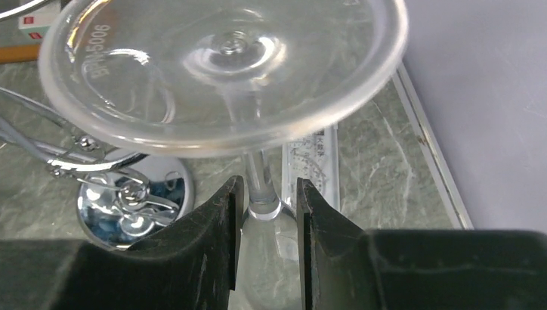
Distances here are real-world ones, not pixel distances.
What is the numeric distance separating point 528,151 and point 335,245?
0.422 metres

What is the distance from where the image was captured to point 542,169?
0.367m

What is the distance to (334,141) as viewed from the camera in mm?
483

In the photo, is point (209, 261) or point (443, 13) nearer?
point (209, 261)

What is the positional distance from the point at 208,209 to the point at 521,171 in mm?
437

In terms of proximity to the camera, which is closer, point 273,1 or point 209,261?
point 209,261

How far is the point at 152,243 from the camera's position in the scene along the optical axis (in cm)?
8.0

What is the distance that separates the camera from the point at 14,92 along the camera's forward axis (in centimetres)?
47.4

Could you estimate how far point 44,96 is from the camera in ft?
1.581

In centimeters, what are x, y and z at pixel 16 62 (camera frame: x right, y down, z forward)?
(-38.4, -13.9, 49.5)

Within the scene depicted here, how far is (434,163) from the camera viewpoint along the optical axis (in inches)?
19.29

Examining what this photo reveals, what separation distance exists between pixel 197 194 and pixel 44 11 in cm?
34.1

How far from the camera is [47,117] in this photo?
470 mm

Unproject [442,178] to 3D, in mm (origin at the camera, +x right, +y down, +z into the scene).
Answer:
(254, 35, 483)

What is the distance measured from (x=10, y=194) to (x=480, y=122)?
2.077 feet

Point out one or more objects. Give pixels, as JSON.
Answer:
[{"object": "wine glass", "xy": [224, 51]}]

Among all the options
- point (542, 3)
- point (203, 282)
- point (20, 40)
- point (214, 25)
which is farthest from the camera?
point (20, 40)

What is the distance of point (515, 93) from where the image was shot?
37.8 centimetres
